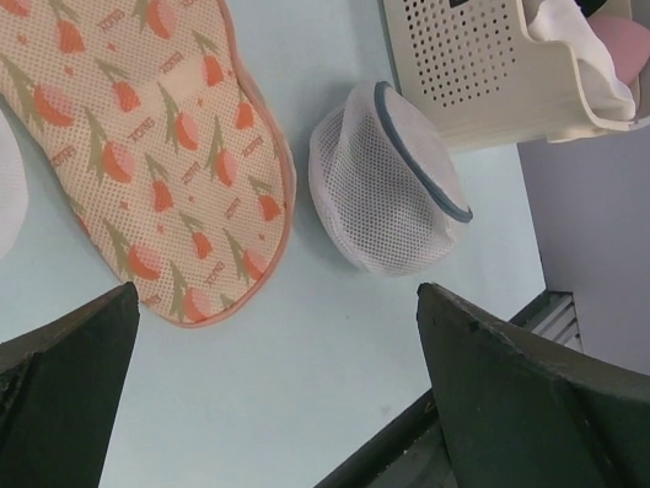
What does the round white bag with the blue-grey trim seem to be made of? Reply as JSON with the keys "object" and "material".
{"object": "round white bag", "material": "mesh fabric"}
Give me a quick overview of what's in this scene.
A pale surface is seen from above, with a printed, pink-edged fabric item at the upper left and a white mesh bag near the middle. A cream plastic container with some soft-looking items in it sits at the upper right. Two dark gripper fingers come in from the lower left and lower right.
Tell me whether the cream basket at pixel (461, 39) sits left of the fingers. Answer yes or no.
no
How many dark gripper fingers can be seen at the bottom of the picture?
There are two dark gripper fingers.
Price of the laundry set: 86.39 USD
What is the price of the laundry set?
The laundry set costs 86.39 USD.
